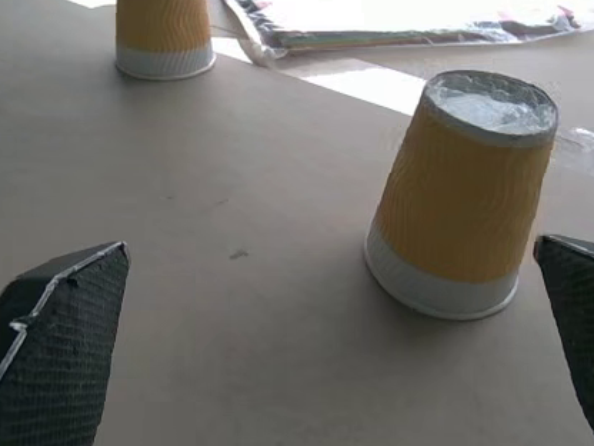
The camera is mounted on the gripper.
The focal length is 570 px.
Depth-wise, of point (307, 82) and point (497, 46), the nearer is point (307, 82).
The range from the camera to point (383, 398) is two hundred eight millimetres.
As far as I can tell, point (491, 305) is two hundred thirty-eight millimetres from the camera.
Taking point (471, 345) as the reference, point (357, 96) is farther away by one hundred fifty-six millimetres.
Point (396, 423) is at a depth of two hundred millimetres.
